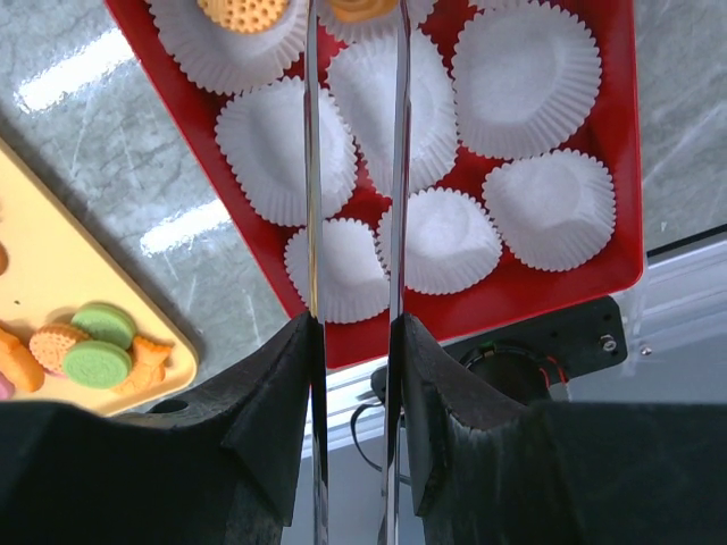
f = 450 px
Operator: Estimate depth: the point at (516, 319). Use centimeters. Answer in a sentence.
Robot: In this image, the depth of the point at (516, 319) is roughly 26.9cm.
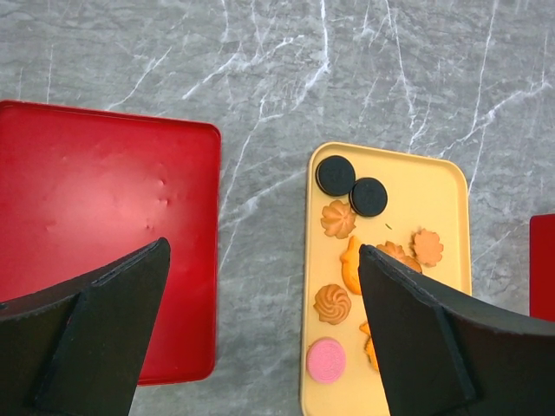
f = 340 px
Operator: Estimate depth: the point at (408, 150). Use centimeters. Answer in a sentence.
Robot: In this image, the depth of the point at (408, 150) is roughly 42.9cm.
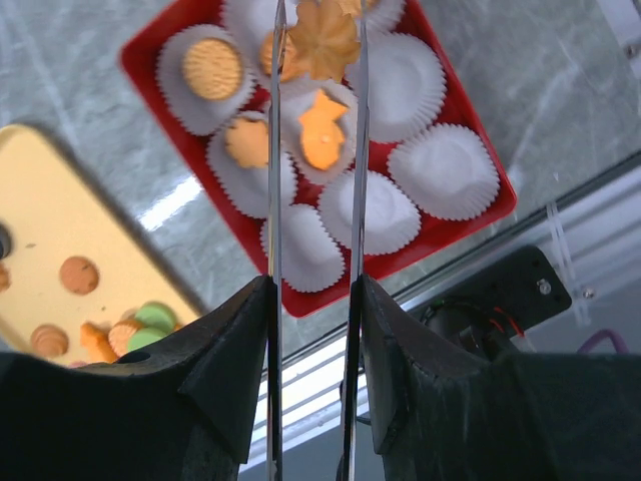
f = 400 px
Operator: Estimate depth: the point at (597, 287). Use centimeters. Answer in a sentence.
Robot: In this image, the depth of the point at (597, 287) is roughly 34.4cm.
